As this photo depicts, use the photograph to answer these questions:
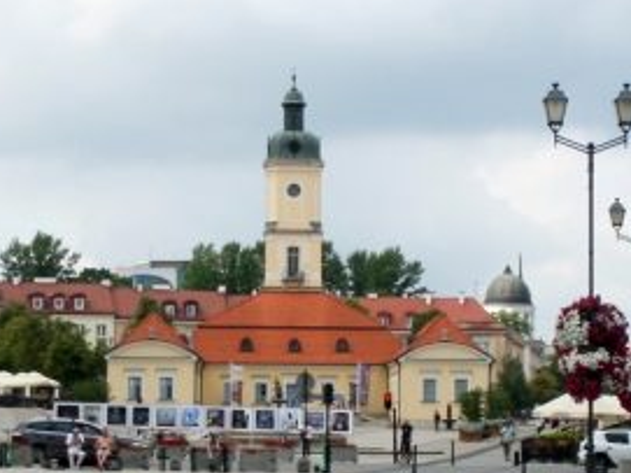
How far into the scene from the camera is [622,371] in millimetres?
41433

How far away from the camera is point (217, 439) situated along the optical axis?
6993 cm

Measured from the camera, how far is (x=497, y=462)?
7550 centimetres

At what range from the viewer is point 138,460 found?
203 feet

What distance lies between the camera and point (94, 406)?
258 ft

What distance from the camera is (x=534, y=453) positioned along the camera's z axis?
68713mm

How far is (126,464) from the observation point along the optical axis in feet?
203

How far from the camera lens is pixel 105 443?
57.0m
